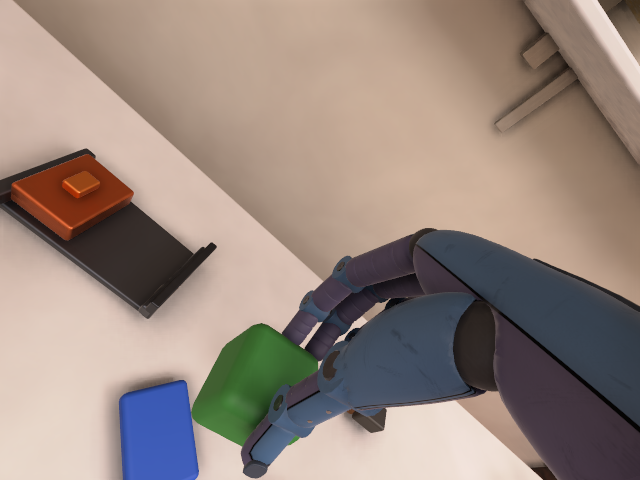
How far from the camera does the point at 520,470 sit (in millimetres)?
676

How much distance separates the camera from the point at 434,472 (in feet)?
1.676

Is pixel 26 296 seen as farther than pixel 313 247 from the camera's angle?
No

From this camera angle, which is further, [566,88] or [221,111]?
[221,111]

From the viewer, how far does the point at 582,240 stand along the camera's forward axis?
0.830 meters

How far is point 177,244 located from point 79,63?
32.0 cm

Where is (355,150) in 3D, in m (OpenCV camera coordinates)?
(0.098, -0.247, 0.875)

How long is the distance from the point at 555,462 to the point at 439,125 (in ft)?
2.714

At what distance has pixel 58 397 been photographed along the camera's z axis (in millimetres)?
271

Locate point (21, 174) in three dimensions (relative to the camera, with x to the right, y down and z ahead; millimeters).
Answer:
(-297, -65, 315)

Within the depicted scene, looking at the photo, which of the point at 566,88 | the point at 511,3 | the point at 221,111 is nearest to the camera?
the point at 511,3

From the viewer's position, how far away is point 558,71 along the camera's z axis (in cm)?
65.6

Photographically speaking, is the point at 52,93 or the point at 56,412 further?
the point at 52,93

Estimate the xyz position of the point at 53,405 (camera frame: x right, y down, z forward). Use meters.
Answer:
(-0.225, 0.140, 0.267)

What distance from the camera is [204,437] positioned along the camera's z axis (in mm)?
327

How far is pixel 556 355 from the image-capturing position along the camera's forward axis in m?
0.061

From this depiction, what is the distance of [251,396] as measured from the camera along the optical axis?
6.00 inches

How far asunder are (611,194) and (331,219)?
2.332 ft

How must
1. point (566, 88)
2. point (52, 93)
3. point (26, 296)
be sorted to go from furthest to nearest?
point (566, 88)
point (52, 93)
point (26, 296)

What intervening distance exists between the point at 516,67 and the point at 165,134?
0.988 metres

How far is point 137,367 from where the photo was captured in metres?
0.320

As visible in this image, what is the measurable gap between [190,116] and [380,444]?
0.973 metres

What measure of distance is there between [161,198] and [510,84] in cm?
74.0
